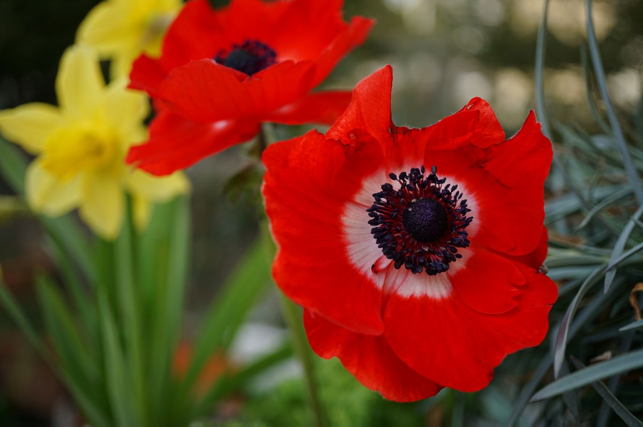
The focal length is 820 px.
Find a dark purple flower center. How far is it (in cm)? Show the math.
Position in the image: (420, 221)
Edge pixels: (395, 174), (445, 270)
Apparent span = sqrt((445 - 395)^2 + (270 - 174)^2) = 108 px
Physical span: about 2.9 cm
Distance = focal length * physical span / apparent span = 820 * 2.9 / 108 = 22.0 cm
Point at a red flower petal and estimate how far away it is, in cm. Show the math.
Position in the image: (318, 229)
Edge pixels: (297, 138), (343, 325)
Apparent span = sqrt((343 - 297)^2 + (325 - 138)^2) = 193 px
Physical span: about 4.7 cm
Distance = focal length * physical span / apparent span = 820 * 4.7 / 193 = 20.0 cm
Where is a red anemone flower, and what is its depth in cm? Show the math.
Position in the image: (412, 243)
Edge pixels: (337, 120), (492, 376)
Apparent span = sqrt((492 - 337)^2 + (376 - 120)^2) = 299 px
Physical span: about 7.5 cm
Distance = focal length * physical span / apparent span = 820 * 7.5 / 299 = 20.6 cm
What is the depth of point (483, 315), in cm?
20.3
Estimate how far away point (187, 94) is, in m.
0.21
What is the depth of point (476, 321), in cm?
20.3
